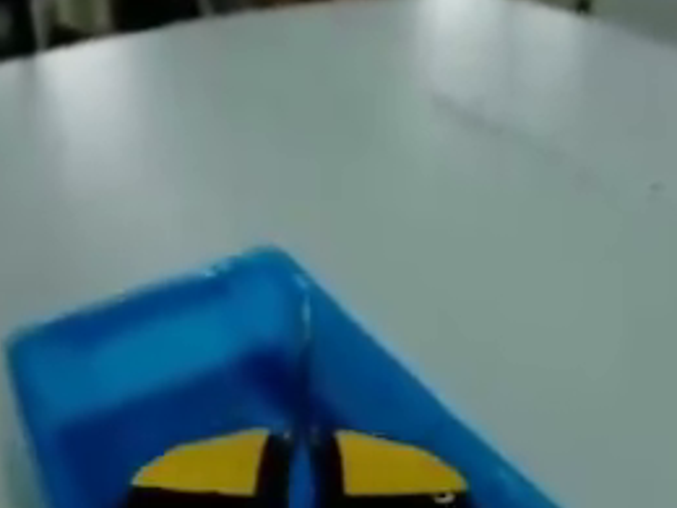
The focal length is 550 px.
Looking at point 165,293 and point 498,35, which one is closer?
point 165,293

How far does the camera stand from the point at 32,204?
35.6cm

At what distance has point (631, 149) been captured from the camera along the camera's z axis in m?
0.457

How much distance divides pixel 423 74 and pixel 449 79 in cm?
3.1

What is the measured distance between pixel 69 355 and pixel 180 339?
4.9 centimetres

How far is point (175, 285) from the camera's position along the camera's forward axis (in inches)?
8.62

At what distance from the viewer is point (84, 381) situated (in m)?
0.209

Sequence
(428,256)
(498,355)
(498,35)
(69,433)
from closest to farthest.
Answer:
(69,433)
(498,355)
(428,256)
(498,35)

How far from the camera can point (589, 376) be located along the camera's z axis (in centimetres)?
25.1

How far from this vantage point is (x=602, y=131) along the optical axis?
0.485 m

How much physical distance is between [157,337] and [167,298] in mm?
19

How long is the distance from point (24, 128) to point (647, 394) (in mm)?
537

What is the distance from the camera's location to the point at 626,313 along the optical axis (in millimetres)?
287

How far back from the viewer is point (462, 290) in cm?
30.4

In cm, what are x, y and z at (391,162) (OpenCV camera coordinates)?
(4.2, -7.0, 42.2)

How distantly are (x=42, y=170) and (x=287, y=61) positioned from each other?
1.090 ft

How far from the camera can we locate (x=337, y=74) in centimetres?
58.5

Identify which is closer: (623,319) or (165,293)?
(165,293)

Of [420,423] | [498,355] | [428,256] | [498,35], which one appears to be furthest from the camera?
[498,35]

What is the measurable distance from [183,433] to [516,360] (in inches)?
6.25

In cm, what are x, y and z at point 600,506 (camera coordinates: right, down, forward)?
(10.8, 10.8, 19.4)

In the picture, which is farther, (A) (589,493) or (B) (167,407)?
(B) (167,407)

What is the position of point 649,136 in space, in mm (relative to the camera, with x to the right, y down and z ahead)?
(312, -104, 481)
